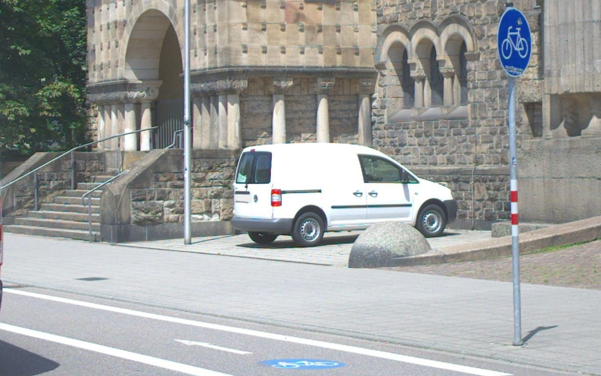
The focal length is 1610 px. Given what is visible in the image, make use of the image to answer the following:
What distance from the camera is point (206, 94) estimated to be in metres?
34.6

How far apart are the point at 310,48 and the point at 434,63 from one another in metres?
2.59

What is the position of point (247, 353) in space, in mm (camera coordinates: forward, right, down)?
(14296, -473, 1457)

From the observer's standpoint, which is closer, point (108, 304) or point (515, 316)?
point (515, 316)

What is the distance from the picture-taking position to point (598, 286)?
20160mm

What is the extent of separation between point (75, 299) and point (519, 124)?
12725mm

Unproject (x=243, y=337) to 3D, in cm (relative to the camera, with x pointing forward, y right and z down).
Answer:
(1587, -56, 146)

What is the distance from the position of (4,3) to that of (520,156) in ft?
61.6

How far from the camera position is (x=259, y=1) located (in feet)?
109

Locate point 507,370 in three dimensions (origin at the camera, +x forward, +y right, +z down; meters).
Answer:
(13.38, 1.71, 1.49)

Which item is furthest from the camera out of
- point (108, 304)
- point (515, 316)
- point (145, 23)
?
point (145, 23)

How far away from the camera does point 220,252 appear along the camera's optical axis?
28.2 metres

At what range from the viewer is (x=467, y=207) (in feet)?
98.9

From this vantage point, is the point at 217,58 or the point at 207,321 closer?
the point at 207,321

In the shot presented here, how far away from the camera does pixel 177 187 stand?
32.2 metres

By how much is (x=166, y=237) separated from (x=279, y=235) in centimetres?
336

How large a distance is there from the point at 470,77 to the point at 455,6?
58.0 inches

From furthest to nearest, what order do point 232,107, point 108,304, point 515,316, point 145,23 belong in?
point 145,23, point 232,107, point 108,304, point 515,316

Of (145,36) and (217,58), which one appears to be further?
(145,36)

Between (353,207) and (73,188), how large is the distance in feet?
36.6

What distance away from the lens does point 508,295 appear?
1933cm

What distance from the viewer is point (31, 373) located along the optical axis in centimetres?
1256

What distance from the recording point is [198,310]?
18.7 m
